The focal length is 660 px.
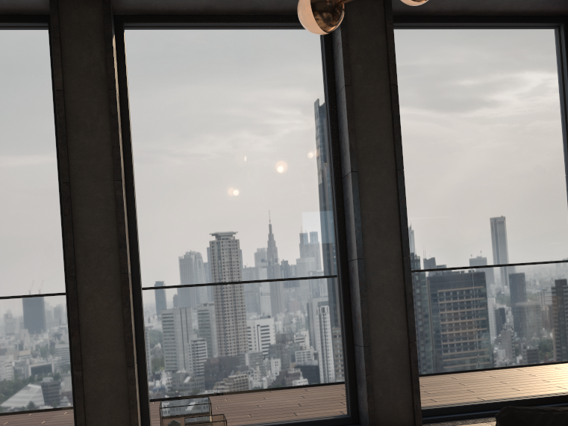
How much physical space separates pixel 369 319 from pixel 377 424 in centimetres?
73

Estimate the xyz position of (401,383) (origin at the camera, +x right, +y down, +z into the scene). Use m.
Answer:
(0.82, 1.17, 4.46)

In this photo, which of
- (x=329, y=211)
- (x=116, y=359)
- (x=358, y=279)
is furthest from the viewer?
(x=329, y=211)

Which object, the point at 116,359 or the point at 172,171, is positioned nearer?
the point at 116,359

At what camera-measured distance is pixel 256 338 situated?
4.62 meters

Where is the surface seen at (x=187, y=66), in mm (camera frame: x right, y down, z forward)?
(-680, -1020, 4819)

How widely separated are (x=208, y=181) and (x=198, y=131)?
35 centimetres

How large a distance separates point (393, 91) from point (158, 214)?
185 centimetres

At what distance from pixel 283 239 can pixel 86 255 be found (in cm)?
136

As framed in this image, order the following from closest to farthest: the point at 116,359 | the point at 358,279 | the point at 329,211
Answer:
the point at 116,359 < the point at 358,279 < the point at 329,211

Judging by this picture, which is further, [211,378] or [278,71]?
[278,71]

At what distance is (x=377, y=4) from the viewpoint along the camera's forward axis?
4.82 meters

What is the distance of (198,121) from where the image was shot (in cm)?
478

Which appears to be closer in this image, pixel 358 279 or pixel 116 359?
pixel 116 359

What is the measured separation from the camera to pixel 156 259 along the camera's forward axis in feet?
15.1

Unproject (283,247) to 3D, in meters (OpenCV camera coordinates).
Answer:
(-0.01, 0.25, 4.74)

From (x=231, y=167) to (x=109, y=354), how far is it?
5.11 ft

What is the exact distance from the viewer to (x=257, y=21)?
4.91m

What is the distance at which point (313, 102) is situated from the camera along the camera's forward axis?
4.93m

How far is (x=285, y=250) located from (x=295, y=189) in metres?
0.45

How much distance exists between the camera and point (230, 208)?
4.72 m

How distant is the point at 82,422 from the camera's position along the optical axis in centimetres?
407

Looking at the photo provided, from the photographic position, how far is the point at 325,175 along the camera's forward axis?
4.87m
